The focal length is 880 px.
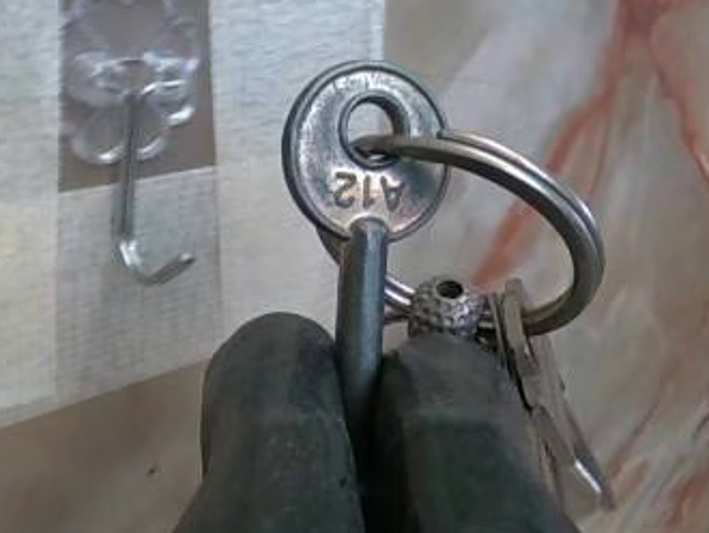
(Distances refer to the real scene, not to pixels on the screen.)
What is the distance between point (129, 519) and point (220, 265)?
4.8 centimetres

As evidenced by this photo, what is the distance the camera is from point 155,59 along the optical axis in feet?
0.377

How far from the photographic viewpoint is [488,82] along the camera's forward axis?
169mm

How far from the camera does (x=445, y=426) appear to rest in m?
0.077

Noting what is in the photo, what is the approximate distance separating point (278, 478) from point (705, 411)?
0.348 m

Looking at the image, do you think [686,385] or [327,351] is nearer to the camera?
[327,351]

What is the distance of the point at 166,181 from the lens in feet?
0.403

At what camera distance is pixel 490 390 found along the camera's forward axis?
8.9 centimetres

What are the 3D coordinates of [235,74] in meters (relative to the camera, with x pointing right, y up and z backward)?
(-0.017, 0.027, -0.125)

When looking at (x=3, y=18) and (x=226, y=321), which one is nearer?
(x=3, y=18)

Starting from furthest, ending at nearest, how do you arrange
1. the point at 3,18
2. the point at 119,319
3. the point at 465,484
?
the point at 119,319
the point at 3,18
the point at 465,484

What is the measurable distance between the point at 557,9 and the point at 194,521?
140mm

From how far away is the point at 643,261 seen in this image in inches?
10.11

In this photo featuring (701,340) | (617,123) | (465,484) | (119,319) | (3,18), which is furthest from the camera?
(701,340)

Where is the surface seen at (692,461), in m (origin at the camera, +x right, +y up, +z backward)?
(0.151, -0.088, -0.394)

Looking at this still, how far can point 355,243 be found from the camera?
10.1 cm

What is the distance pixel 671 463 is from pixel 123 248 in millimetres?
313

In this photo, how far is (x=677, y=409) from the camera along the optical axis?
0.344 m

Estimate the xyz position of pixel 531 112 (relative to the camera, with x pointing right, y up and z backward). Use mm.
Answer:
(36, 31, -184)

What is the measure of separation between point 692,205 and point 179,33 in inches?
7.63

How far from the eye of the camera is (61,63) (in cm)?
10.6

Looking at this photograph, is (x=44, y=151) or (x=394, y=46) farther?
(x=394, y=46)

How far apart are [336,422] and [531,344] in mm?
33
